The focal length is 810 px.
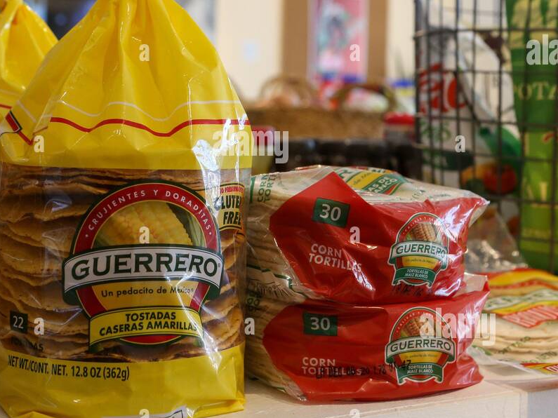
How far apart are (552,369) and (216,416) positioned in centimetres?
28

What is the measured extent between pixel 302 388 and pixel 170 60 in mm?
252

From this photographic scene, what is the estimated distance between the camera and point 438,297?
0.61 meters

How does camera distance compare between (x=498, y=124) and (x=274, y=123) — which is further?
(x=274, y=123)

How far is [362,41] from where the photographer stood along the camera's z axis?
6059 millimetres

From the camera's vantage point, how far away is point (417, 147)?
1010 millimetres

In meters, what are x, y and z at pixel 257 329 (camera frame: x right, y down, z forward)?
(-0.02, 0.09, 0.62)

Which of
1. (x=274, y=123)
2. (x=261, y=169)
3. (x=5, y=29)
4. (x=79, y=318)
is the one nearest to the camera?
(x=79, y=318)

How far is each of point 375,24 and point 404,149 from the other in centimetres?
519

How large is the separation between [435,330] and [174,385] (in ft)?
0.65

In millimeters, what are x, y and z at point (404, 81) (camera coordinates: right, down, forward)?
(599, -608, 3848)

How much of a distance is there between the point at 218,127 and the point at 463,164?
19.5 inches

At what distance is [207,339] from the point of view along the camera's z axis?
21.4 inches

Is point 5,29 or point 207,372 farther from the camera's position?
point 5,29

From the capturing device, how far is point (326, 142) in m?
1.06

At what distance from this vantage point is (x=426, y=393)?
605 millimetres

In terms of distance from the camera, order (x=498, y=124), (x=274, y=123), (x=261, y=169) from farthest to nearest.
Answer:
(x=274, y=123) → (x=261, y=169) → (x=498, y=124)

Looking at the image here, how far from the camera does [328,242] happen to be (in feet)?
1.88

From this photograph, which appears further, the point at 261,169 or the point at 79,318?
the point at 261,169

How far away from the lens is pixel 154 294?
1.71 ft

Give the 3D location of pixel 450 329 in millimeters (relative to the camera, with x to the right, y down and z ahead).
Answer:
(127, 89, 606)

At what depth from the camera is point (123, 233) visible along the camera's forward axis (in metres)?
0.52

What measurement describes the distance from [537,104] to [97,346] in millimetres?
609
